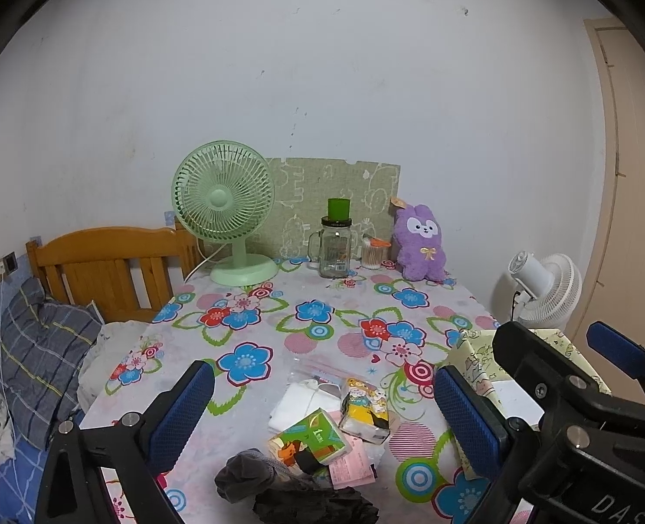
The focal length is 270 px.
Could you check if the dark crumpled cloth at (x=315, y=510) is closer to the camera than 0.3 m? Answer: yes
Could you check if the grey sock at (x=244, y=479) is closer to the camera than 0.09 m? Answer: no
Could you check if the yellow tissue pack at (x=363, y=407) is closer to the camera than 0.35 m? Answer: yes
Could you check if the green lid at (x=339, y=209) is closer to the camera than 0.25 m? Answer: no
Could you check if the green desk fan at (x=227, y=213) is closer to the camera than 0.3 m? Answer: no
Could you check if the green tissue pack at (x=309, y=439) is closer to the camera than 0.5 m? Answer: yes
